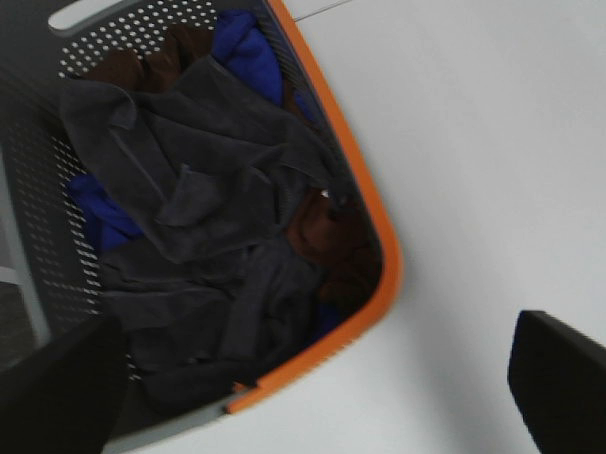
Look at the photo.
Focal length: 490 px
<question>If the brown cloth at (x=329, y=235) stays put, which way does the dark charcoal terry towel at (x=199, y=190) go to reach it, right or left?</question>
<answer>Right.</answer>
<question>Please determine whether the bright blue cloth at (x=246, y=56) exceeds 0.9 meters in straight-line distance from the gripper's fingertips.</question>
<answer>No.</answer>
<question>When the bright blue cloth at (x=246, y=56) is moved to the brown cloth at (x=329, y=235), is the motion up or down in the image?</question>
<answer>Down.</answer>
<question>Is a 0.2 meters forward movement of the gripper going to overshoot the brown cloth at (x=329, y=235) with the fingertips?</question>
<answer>No.</answer>
